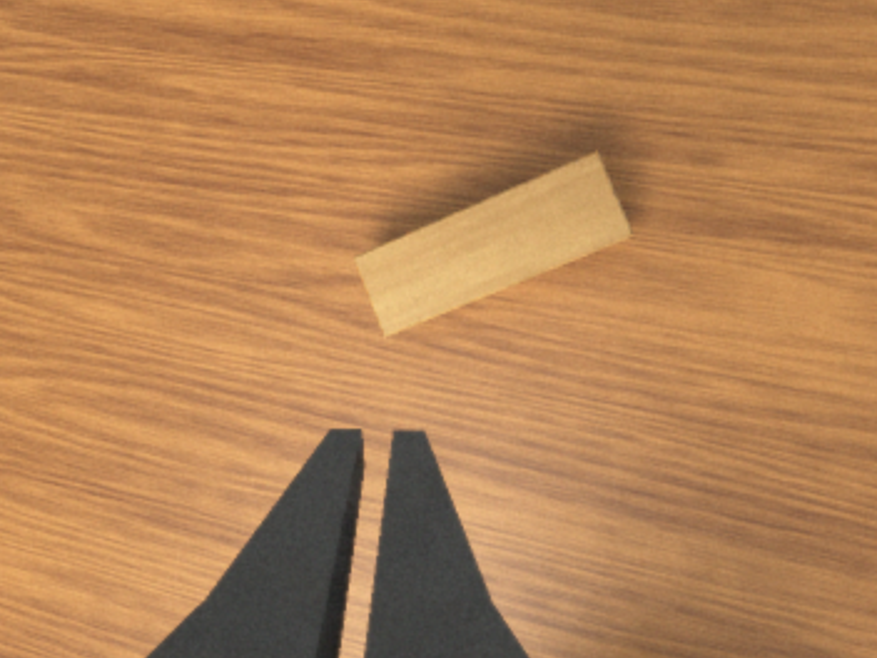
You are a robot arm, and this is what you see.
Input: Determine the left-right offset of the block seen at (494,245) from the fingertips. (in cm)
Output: Right: 2.5cm.
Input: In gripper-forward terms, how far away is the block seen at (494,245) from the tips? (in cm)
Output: 11.0cm.
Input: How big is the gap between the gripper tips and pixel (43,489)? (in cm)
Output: 22.7cm.
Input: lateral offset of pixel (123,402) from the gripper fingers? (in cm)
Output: Left: 11.3cm.
